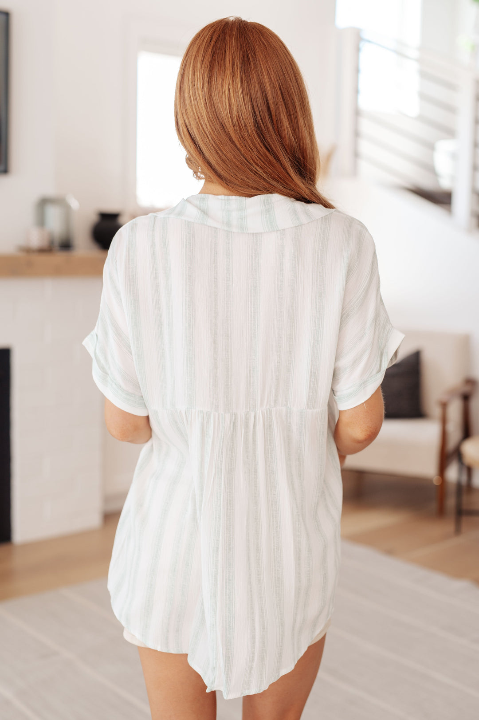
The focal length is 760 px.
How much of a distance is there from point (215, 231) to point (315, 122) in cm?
408

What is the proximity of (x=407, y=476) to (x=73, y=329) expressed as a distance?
2.22 meters

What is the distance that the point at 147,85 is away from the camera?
401 cm

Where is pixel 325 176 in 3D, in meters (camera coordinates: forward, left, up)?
(4.78, -0.54, 1.15)

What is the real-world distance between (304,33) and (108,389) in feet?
14.0

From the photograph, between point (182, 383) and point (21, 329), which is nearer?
point (182, 383)

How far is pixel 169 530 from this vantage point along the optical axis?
994 millimetres

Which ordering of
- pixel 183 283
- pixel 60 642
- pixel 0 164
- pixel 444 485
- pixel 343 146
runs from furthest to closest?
pixel 343 146 > pixel 444 485 > pixel 0 164 > pixel 60 642 > pixel 183 283

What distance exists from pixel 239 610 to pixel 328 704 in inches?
55.4

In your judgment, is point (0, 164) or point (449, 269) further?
point (449, 269)

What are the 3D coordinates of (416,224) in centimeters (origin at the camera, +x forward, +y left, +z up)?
(456, -106, 81)

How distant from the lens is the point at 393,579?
3.04 meters

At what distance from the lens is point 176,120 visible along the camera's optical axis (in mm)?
934

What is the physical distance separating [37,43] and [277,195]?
9.24ft

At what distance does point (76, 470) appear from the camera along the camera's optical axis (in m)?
3.61

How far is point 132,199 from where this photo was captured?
13.0ft

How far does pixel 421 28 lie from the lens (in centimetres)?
654

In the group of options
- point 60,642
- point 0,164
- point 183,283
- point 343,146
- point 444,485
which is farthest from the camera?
point 343,146

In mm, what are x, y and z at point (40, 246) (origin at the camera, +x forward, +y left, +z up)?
(3369, 880, 499)

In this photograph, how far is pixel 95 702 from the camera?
2156 mm

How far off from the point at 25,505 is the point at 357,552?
1495 millimetres

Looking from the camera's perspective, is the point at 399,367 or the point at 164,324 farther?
the point at 399,367

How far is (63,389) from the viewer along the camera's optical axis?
353cm
